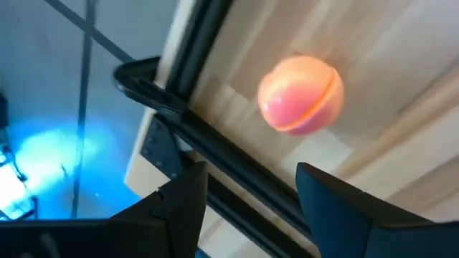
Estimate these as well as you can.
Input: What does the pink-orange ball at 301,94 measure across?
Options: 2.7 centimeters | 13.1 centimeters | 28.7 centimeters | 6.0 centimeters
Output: 6.0 centimeters
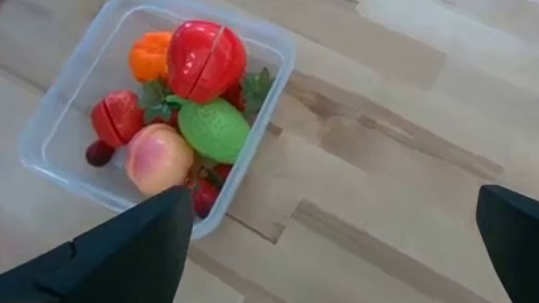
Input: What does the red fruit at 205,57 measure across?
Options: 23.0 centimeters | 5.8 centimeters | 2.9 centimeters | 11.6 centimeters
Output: 5.8 centimeters
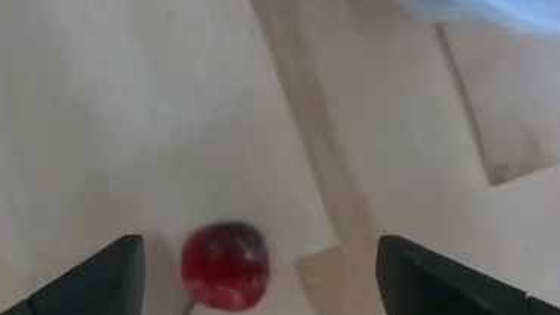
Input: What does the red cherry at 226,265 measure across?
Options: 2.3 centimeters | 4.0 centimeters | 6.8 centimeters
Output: 2.3 centimeters
